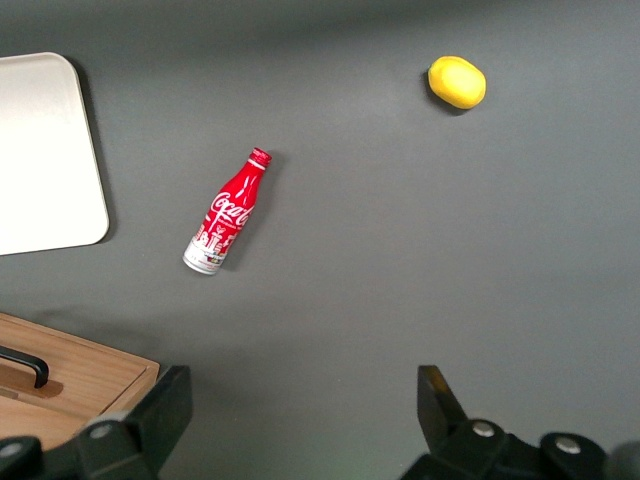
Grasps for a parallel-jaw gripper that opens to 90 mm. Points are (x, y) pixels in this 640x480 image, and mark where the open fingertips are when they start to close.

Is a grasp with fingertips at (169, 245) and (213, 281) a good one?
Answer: No

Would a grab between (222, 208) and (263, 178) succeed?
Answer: No

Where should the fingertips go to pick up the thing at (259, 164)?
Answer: [[209, 197], [253, 225]]

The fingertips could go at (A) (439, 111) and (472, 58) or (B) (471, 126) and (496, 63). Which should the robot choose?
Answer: A

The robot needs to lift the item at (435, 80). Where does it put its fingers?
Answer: [[438, 107], [469, 59]]

